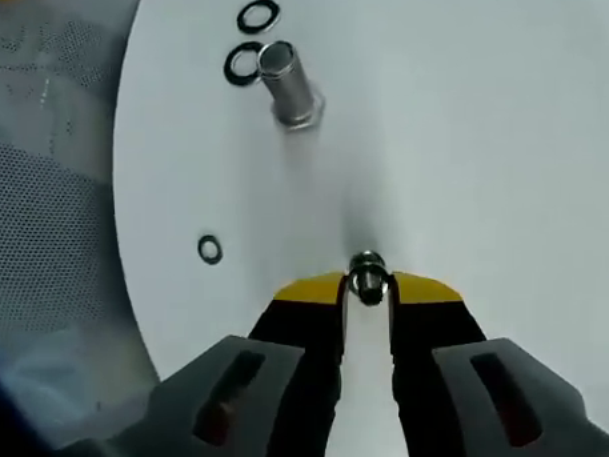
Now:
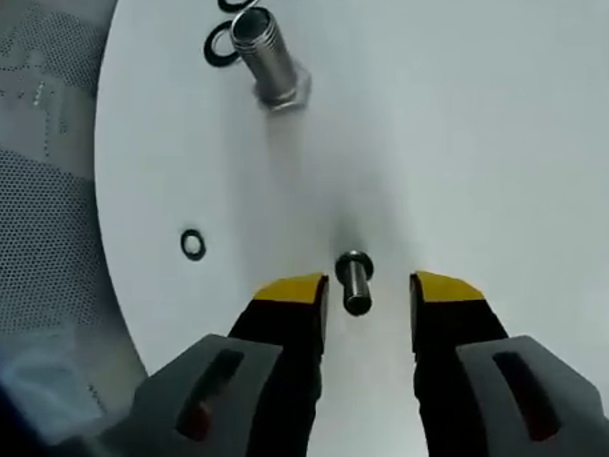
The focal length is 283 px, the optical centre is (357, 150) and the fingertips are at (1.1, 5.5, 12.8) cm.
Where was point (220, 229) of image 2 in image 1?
[235, 235]
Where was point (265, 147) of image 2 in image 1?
[281, 162]
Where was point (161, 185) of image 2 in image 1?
[181, 193]
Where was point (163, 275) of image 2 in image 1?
[180, 278]
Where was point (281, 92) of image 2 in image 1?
[298, 114]
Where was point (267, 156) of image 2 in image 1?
[282, 171]
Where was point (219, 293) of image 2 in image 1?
[233, 296]
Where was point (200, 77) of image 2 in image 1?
[219, 92]
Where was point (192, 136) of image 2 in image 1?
[212, 148]
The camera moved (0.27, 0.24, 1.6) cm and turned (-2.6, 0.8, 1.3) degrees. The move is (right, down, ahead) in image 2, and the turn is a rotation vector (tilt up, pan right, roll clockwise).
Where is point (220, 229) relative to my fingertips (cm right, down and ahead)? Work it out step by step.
In image 1: (235, 235)
Lens distortion: too large to triangulate
Depth: about 14.3 cm
Right of the camera: about -7.8 cm
Down from the camera: about 4.5 cm
From the fingertips = (right, down, depth) - fingertips = (-7.8, 4.5, 14.3) - (1.1, 5.5, 12.8) = (-8.9, -1.0, 1.5) cm
Would the fingertips close on that exact spot? no
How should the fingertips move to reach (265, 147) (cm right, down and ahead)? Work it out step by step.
In image 1: (281, 162)
Lens distortion: too large to triangulate
Depth: about 15.2 cm
Right of the camera: about -5.1 cm
Down from the camera: about -0.2 cm
From the fingertips = (right, down, depth) - fingertips = (-5.1, -0.2, 15.2) - (1.1, 5.5, 12.8) = (-6.2, -5.7, 2.4) cm
Would the fingertips close on that exact spot? no
